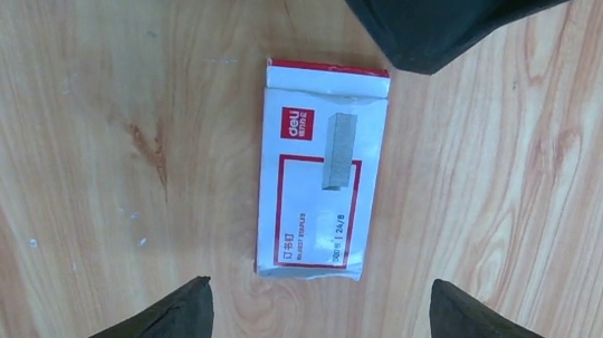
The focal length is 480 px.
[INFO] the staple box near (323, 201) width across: 4 centimeters
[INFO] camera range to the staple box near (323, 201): 16 centimeters
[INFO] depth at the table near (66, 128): 16 centimeters
